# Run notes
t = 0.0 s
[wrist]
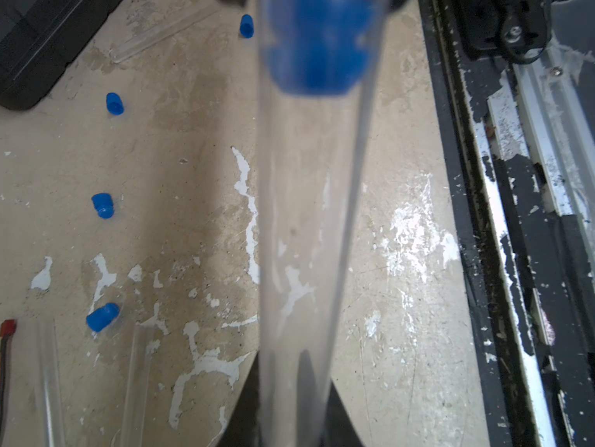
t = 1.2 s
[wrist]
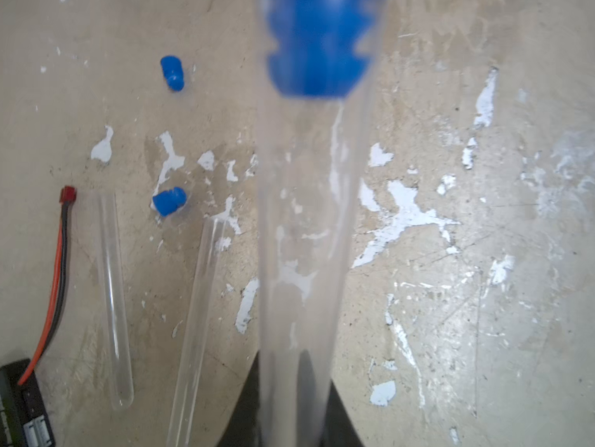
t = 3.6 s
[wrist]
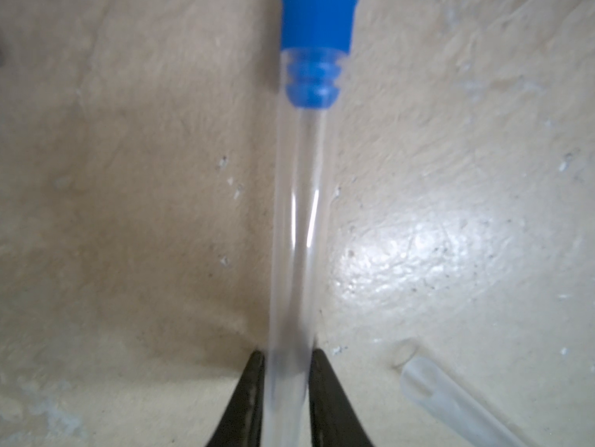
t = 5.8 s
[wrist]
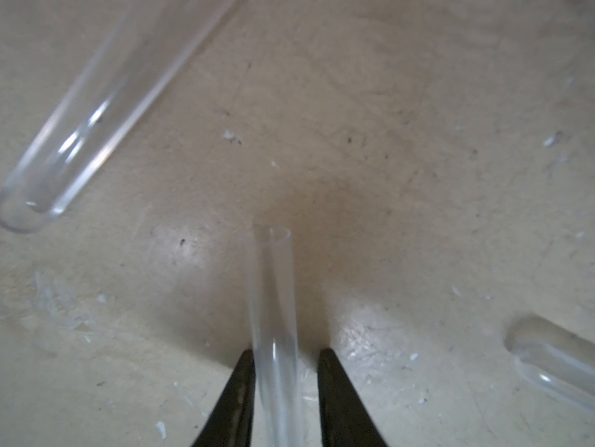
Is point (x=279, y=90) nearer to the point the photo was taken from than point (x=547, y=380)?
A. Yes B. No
A
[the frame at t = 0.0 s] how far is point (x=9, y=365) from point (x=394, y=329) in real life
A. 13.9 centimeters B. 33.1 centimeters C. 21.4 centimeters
B
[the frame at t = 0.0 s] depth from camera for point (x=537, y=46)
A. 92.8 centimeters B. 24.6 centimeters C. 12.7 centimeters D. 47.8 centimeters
B
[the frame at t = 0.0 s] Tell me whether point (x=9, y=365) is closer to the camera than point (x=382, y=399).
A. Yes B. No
B
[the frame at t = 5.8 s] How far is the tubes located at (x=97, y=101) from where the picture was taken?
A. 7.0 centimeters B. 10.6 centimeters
A
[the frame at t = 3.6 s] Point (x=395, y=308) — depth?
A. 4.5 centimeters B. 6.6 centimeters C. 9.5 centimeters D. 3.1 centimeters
C
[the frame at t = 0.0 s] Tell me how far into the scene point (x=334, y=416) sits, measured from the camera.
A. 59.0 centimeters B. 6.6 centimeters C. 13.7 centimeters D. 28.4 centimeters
B
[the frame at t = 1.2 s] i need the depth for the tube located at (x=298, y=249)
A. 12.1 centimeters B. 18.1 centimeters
B
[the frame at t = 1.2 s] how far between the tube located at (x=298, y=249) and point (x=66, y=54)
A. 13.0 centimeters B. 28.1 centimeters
B
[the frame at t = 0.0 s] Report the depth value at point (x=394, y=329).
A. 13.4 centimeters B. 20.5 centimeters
B
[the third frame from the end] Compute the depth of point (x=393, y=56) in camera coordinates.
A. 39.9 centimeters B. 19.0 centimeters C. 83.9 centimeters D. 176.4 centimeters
B
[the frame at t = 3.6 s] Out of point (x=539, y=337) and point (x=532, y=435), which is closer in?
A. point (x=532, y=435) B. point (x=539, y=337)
B
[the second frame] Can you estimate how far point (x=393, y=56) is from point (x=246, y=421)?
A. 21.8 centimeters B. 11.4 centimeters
A
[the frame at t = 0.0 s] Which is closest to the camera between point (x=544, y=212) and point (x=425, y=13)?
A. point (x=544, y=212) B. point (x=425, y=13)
A
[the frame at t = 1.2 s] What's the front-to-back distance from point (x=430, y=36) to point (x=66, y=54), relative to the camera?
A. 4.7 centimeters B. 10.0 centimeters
A
